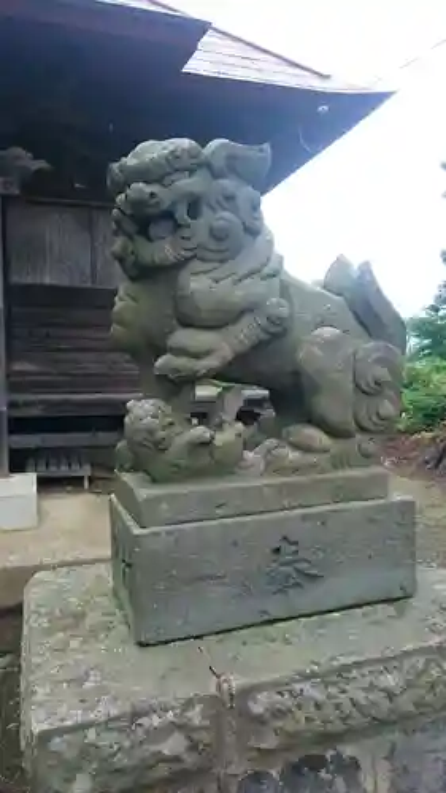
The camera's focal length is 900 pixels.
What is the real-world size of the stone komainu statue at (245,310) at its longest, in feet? 3.0 feet
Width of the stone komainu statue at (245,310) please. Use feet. 2.0 feet
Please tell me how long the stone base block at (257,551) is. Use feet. 2.2 feet
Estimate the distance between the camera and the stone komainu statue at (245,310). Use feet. 6.7 feet
